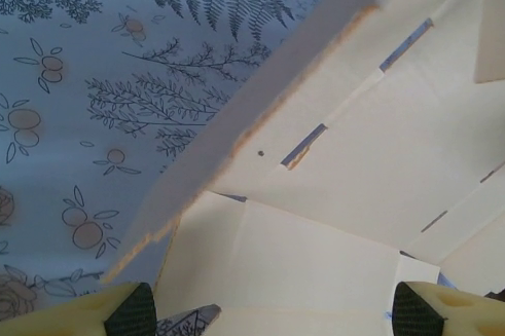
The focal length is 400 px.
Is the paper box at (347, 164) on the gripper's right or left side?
right

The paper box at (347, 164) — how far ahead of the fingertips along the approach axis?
7.1 centimeters

